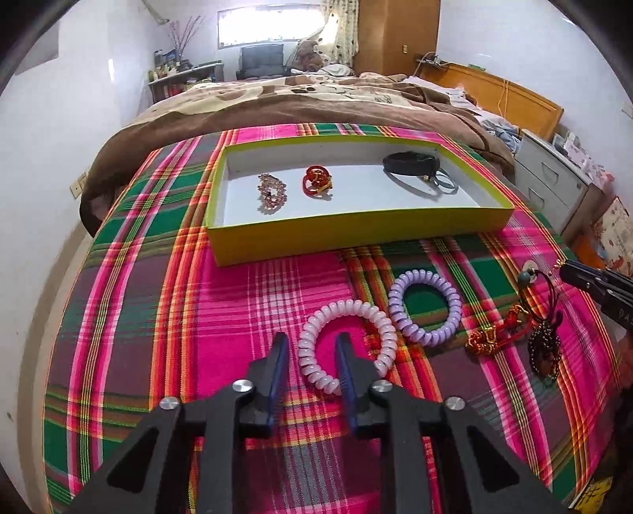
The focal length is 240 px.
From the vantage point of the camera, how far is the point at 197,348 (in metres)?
0.12

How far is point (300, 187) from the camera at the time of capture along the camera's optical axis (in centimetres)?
22.2

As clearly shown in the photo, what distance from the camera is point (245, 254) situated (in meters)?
0.15

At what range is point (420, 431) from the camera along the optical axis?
55 mm

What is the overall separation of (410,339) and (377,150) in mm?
233

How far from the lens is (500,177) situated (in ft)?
0.99

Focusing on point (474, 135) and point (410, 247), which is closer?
point (410, 247)

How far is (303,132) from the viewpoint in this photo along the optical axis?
1.082ft

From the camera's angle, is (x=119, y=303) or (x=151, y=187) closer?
(x=119, y=303)

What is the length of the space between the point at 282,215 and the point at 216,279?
7.7 centimetres

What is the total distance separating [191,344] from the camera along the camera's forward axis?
123 mm

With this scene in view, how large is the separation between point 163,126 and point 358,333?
805 mm

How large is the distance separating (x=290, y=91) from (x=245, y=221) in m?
0.95

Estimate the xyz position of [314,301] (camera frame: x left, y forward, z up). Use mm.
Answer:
(-1, 145, -15)

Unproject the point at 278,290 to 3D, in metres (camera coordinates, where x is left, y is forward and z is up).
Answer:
(0.022, 0.149, -0.008)

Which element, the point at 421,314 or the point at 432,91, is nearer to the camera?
the point at 421,314

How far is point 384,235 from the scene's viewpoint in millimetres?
169
